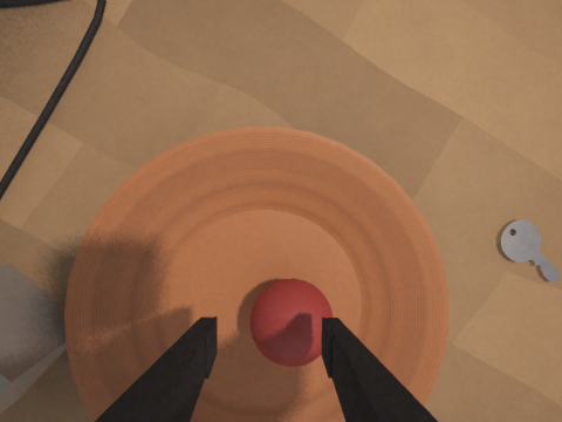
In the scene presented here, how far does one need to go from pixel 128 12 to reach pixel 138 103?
0.047 meters

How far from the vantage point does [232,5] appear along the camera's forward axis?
0.168 meters

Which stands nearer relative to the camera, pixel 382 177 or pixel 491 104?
pixel 382 177

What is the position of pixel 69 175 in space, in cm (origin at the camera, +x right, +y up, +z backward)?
(-11.0, 1.9, -16.6)

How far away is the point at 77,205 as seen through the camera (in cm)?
16.7

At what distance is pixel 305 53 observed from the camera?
17.2cm

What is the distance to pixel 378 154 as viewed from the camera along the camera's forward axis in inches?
6.94

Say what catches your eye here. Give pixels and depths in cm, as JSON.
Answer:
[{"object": "ball", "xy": [289, 321], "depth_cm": 13.3}, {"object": "plate", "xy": [242, 242], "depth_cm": 16.9}, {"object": "key", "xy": [525, 247], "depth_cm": 18.1}]

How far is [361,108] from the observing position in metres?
0.175

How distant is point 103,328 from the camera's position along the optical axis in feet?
0.509

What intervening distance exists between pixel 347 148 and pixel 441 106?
6.9 cm

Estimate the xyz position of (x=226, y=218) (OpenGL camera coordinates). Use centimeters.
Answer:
(-2.9, -0.4, -16.8)

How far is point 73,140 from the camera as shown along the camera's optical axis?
16.5 centimetres

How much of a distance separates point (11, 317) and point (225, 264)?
0.096m

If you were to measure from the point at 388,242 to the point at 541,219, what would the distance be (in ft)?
0.323

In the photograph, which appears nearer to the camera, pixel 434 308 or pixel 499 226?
pixel 434 308

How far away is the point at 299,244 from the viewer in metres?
0.171
